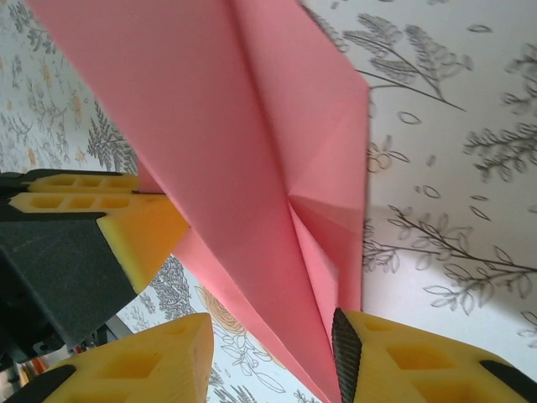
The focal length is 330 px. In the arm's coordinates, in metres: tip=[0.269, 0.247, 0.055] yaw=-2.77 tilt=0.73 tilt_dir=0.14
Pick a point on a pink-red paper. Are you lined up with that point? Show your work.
Pink-red paper: at (237, 105)
Spot straight below the gripper: (349, 269)
Gap right in the picture: about -0.042 m
Gap up in the picture: about 0.061 m
Picture right, in the arm's axes = (cos(yaw), sin(yaw)) = (cos(-2.77), sin(-2.77)) = (-0.932, -0.363)
Picture up, in the arm's axes = (-sin(yaw), cos(yaw)) = (0.363, -0.932)
Move = gap right * picture right + gap up * picture up = -0.042 * (-0.932, -0.363) + 0.061 * (0.363, -0.932) = (0.061, -0.042) m
New position = tip + move = (0.269, 0.247) + (0.061, -0.042) = (0.330, 0.205) m
Distance to move = sqrt(0.061^2 + (-0.042)^2) = 0.074 m
Lined up (within 0.02 m)? 0.074 >= 0.02, so no
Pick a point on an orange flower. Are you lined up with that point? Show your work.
Orange flower: at (219, 312)
Spot straight below the gripper: (349, 269)
Gap right in the picture: about -0.084 m
Gap up in the picture: about -0.058 m
Picture right, in the arm's axes = (cos(yaw), sin(yaw)) = (cos(-2.77), sin(-2.77)) = (-0.932, -0.363)
Picture up, in the arm's axes = (-sin(yaw), cos(yaw)) = (0.363, -0.932)
Move = gap right * picture right + gap up * picture up = -0.084 * (-0.932, -0.363) + (-0.058) * (0.363, -0.932) = (0.057, 0.085) m
New position = tip + move = (0.269, 0.247) + (0.057, 0.085) = (0.326, 0.332) m
Distance to move = sqrt(0.057^2 + 0.085^2) = 0.102 m
Lined up (within 0.02 m)? 0.102 >= 0.02, so no
